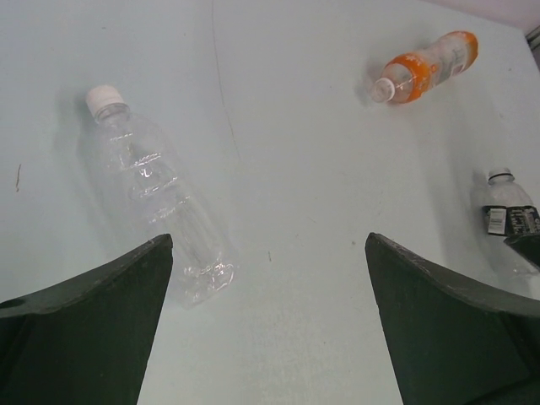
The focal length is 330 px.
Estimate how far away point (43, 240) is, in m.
0.276
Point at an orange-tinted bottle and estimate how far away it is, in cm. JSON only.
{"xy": [415, 72], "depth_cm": 43.4}
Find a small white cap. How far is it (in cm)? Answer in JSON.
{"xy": [498, 172], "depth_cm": 48.4}
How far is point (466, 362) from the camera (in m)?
0.075
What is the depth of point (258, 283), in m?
0.328
